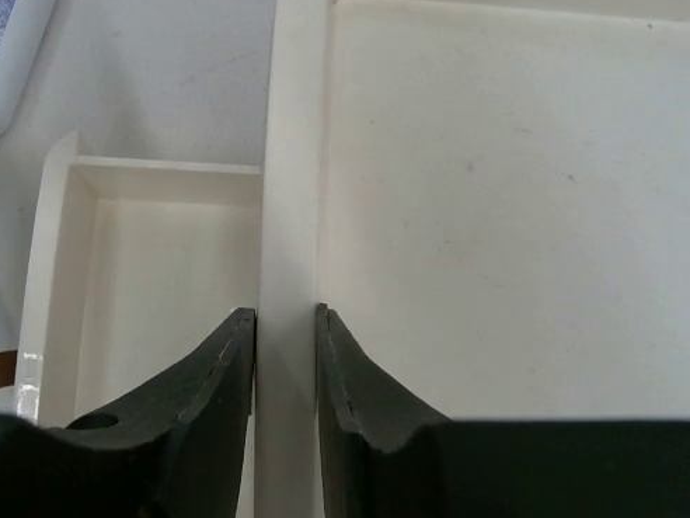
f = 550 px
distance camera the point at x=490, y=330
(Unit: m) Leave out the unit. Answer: 0.160
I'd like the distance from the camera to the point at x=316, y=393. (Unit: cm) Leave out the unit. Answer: 13.9
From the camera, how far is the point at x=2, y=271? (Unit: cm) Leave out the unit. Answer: 35.9
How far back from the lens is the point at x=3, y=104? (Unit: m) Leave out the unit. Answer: 0.350
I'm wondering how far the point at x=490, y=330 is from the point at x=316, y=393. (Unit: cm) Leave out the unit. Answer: 5.5
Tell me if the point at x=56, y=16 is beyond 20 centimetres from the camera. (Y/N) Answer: Y
